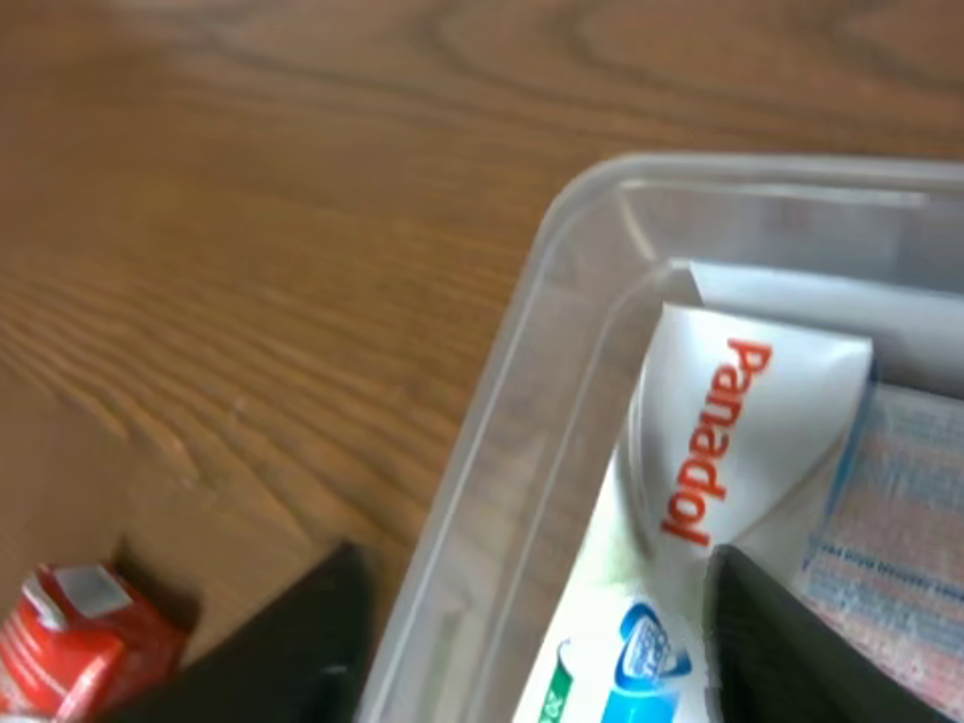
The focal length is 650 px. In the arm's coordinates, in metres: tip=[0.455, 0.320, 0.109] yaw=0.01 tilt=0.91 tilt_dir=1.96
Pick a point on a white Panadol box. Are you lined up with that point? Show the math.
White Panadol box: pixel (726, 452)
Going straight down, the gripper lands at: (641, 607)
Error right in the image ≈ 0.020 m
Error up in the image ≈ 0.031 m
Image right, in the arm's axes = (cos(yaw), sin(yaw)) = (cos(0.01), sin(0.01)) = (1.000, 0.010)
Image up, in the arm's axes = (-sin(yaw), cos(yaw)) = (-0.010, 1.000)
Move = error right * image right + error up * image up = 0.020 * (1.000, 0.010) + 0.031 * (-0.010, 1.000) = (0.020, 0.031) m
Target = tip + move = (0.455, 0.320) + (0.020, 0.031) = (0.475, 0.351) m
Distance to move = sqrt(0.020^2 + 0.031^2) = 0.037 m
Lined up (within 0.02 m)? 0.037 >= 0.02, so no
